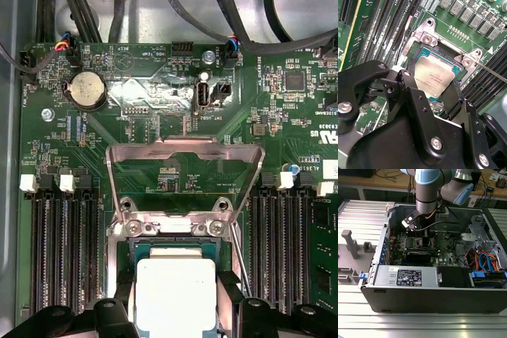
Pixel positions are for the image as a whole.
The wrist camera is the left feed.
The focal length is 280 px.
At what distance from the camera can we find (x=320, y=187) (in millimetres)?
146

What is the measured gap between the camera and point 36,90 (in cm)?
16.1

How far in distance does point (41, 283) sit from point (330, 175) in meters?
0.179

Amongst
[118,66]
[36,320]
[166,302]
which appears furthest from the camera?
[118,66]

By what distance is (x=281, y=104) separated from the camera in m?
0.168

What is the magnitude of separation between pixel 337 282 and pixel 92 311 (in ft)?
0.378

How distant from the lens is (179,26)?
182mm

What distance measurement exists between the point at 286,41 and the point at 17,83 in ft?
0.541

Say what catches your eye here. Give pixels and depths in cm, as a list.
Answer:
- cpu cover [183, 150]: 16.0 cm

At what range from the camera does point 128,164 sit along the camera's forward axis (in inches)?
6.36

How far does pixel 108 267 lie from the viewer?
155 mm

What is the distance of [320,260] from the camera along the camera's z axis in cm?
14.9

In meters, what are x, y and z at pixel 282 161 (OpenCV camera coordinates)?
(0.067, -0.005, 0.166)

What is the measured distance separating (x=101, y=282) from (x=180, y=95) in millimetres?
117

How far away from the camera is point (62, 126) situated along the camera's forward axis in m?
0.161

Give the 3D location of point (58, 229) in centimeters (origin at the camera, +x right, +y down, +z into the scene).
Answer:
(-6.2, 3.4, 15.4)

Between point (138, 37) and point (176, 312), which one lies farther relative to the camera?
point (138, 37)
